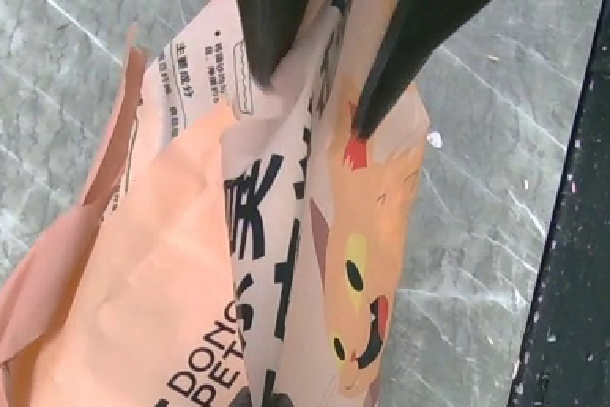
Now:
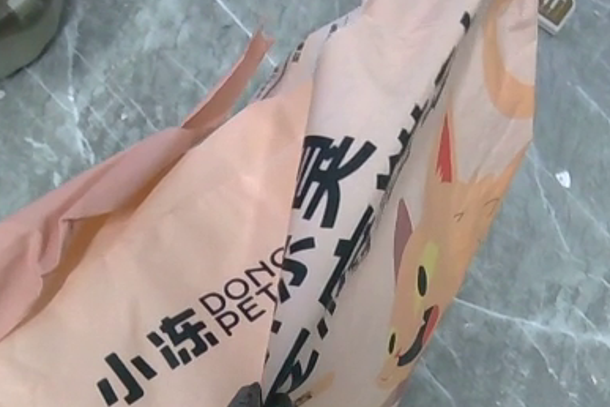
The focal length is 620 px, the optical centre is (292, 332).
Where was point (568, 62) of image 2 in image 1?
hidden
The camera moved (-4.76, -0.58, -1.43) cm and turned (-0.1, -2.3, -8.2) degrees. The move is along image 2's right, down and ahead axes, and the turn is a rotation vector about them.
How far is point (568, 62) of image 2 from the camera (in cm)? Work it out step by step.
In image 1: hidden, so can't triangulate
Estimated depth ~ 35.4 cm
